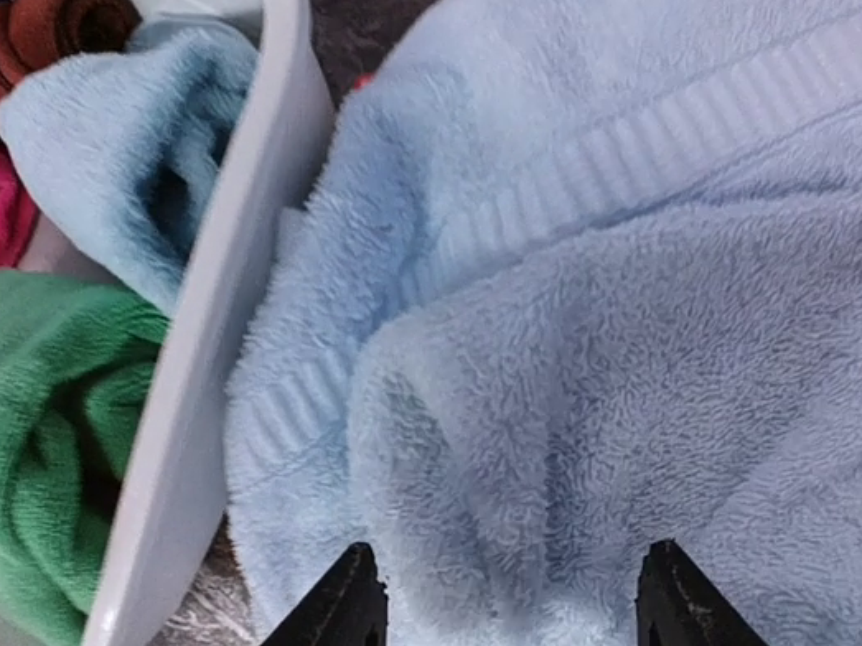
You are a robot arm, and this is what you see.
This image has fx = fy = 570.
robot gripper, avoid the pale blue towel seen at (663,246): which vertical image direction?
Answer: down
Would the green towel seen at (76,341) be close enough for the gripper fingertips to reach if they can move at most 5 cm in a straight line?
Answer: no
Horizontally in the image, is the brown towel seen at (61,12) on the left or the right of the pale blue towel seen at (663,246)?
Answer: left
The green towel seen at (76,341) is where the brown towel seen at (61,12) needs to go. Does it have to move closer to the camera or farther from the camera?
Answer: closer
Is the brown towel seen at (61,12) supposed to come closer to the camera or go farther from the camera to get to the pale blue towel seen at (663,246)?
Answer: closer
